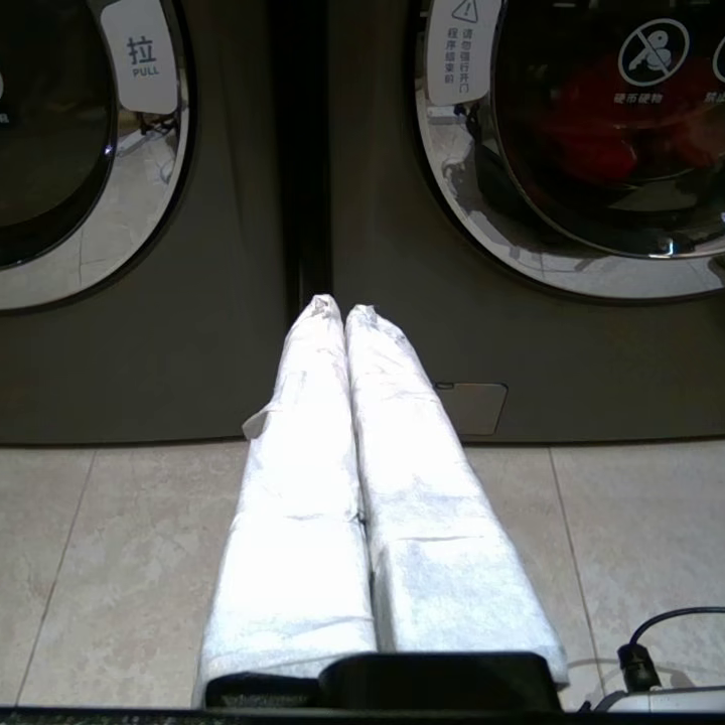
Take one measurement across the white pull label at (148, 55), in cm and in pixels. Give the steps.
True size ~ 5.5 cm
Edge pixels: (113, 64), (173, 50)
Size in pixels = sqrt((173 - 113)**2 + (64 - 50)**2) = 62 px
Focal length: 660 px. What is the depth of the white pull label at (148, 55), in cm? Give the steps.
Depth = focal length * true size / size in pixels = 660 * 5.5 / 62 = 58.5 cm
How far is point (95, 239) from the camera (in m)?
0.72
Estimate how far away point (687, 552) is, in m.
0.85
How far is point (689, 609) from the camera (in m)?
0.80
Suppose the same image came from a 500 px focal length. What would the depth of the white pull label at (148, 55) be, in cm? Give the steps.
Depth = focal length * true size / size in pixels = 500 * 5.5 / 62 = 44.4 cm
